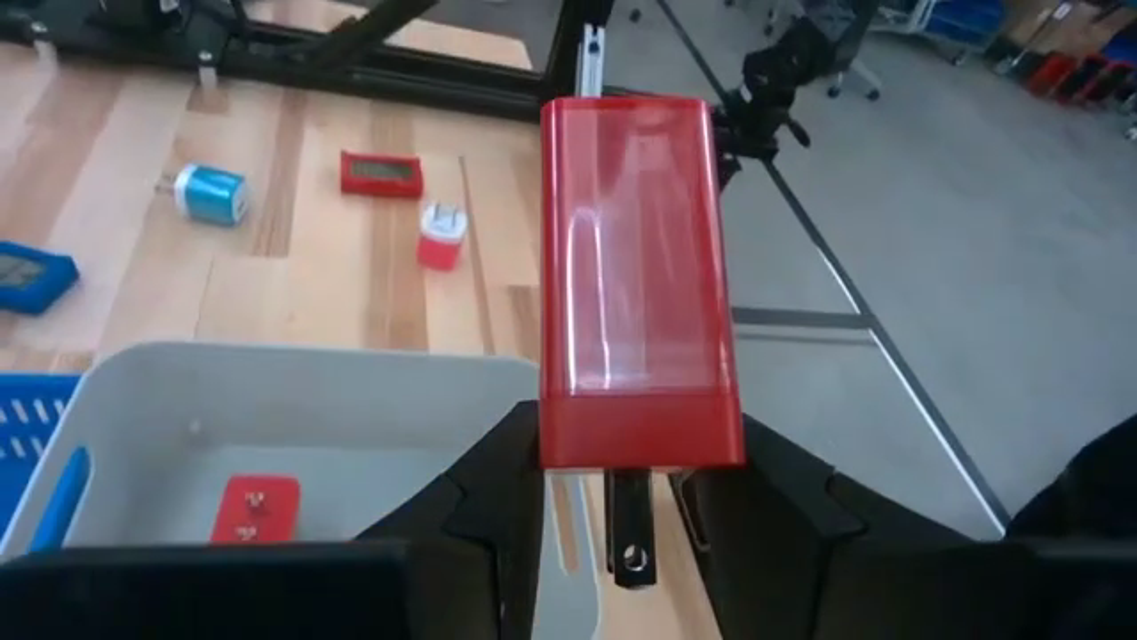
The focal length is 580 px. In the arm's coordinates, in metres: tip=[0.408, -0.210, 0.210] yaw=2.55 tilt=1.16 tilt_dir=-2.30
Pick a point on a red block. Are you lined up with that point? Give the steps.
Red block: at (635, 283)
Going straight down, the gripper lands at: (626, 426)
Gap right in the image ≈ -0.011 m
Gap up in the image ≈ -0.003 m
Image right, in the arm's axes = (cos(yaw), sin(yaw)) = (cos(2.55), sin(2.55)) = (-0.830, 0.558)
Image up, in the arm's axes = (-sin(yaw), cos(yaw)) = (-0.558, -0.830)
Move = gap right × image right + gap up × image up = -0.011 × (-0.830, 0.558) + (-0.003) × (-0.558, -0.830) = (0.011, -0.004) m
Target = tip + move = (0.408, -0.210) + (0.011, -0.004) = (0.419, -0.214) m
Distance to move = √(0.011² + (-0.004)²) = 0.012 m
Lined up (within 0.02 m)? 0.012 < 0.02, so yes
